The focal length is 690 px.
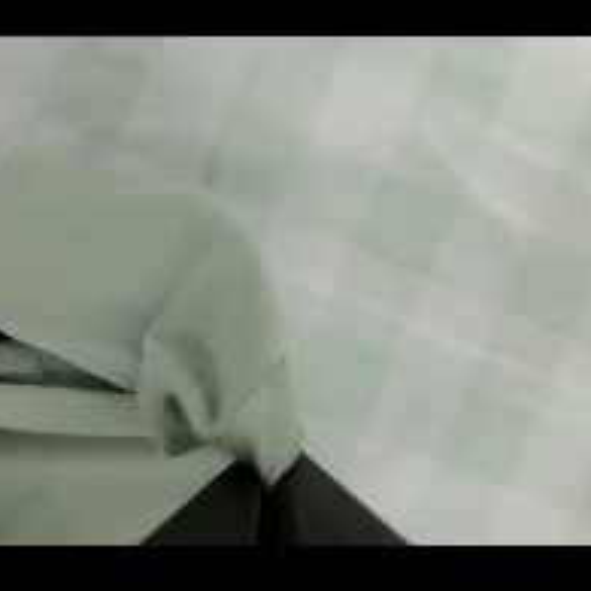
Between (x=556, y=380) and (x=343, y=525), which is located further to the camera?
(x=556, y=380)

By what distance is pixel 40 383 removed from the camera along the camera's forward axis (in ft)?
0.948

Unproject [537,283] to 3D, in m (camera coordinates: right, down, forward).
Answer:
(0.119, -0.006, 0.347)

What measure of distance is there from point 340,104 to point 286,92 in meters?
0.026

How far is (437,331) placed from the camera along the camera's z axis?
33.8 centimetres

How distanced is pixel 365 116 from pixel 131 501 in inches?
8.06

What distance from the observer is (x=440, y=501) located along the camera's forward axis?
1.106 ft

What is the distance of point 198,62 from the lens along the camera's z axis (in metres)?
0.320

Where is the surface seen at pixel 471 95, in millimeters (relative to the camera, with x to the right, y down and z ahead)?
(84, -95, 342)

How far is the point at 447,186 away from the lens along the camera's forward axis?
339 millimetres

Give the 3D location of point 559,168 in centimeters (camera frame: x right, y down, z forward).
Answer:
(12.8, -6.2, 35.0)

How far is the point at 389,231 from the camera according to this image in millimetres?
334

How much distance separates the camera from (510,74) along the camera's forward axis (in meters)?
0.345

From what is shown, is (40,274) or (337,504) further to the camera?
(40,274)

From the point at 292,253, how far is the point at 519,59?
5.70 inches

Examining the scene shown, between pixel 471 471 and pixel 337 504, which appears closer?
pixel 337 504

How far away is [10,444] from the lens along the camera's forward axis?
287mm

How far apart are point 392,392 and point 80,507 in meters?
0.152

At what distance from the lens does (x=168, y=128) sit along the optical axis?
31.8cm

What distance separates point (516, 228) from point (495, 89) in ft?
0.221

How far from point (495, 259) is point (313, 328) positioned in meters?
0.096
